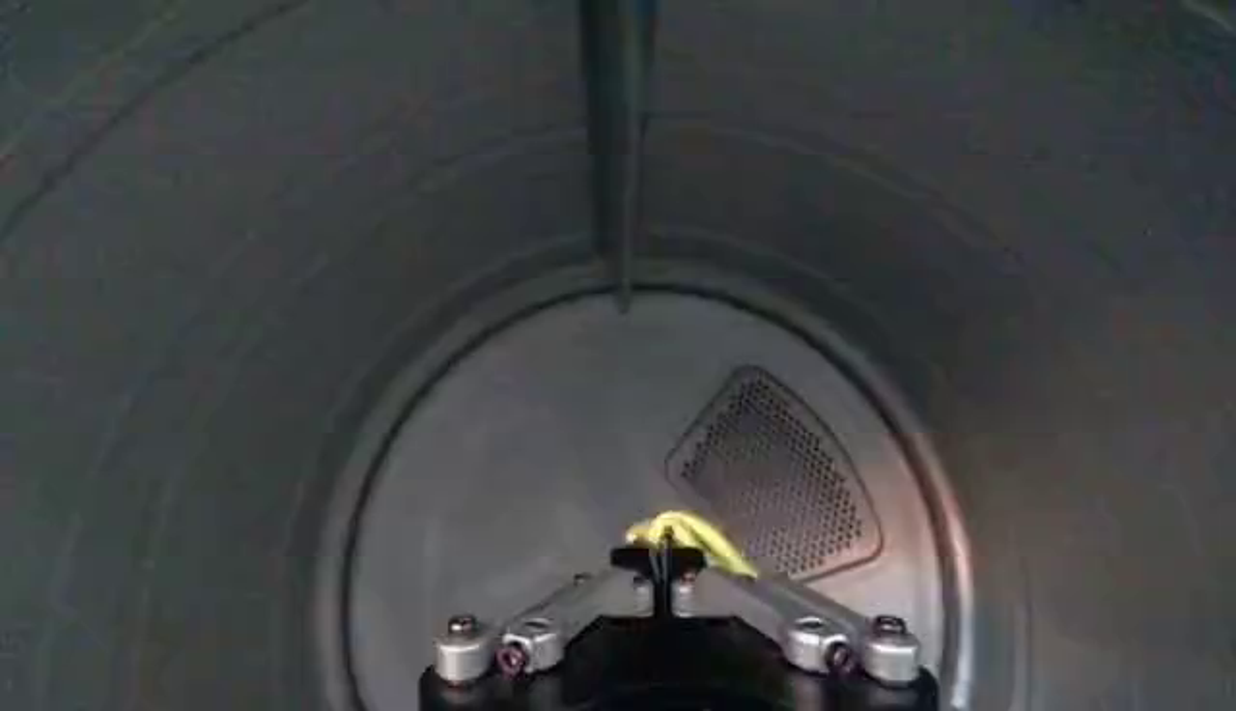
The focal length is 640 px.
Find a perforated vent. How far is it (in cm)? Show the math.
Position in the image: (773, 474)
Edges: (702, 409), (863, 560)
Size in pixels = sqrt((863 - 702)**2 + (560 - 409)**2) = 221 px
True size ~ 22.7 cm
Distance = focal length * true size / size in pixels = 640 * 22.7 / 221 = 65.7 cm
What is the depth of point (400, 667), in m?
0.637
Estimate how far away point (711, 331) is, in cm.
67.2
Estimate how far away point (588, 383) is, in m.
0.685
